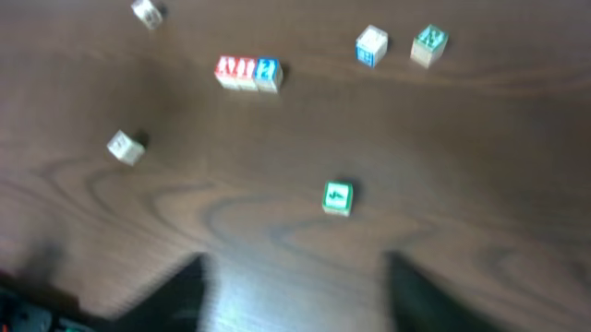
whats closer to the camera the spot at pixel 124,41 or the spot at pixel 508,62
Answer:
spot at pixel 508,62
How far does the spot at pixel 417,137 lie from the point of view of this shot in inches? Digits only.
Answer:
14.3
Identify whichever of the spot at pixel 163,124 and the spot at pixel 295,296 lies farther from the camera.
Answer:
spot at pixel 163,124
Distance of the spot at pixel 203,177 from the lens in inches? Digits only.
Answer:
16.3
How far back from the lens is the spot at pixel 509,167 in inches? Digits only.
Answer:
13.1
What's the length of the vector from the spot at pixel 124,41 to the spot at pixel 508,62 in inches? Digits only.
Answer:
23.5
